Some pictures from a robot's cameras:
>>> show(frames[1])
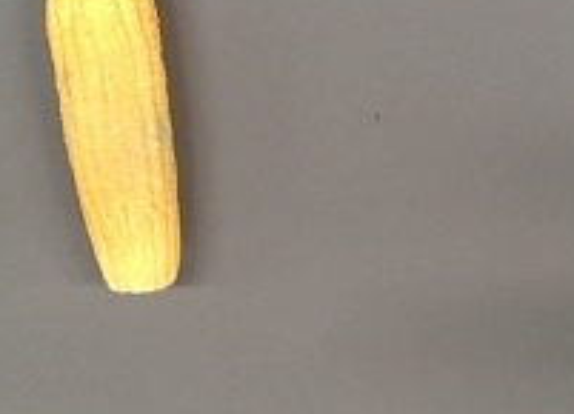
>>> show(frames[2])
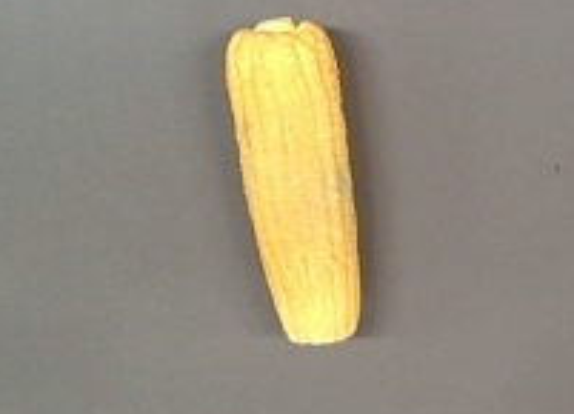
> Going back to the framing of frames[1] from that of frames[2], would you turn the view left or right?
Right.
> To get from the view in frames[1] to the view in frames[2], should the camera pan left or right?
Left.
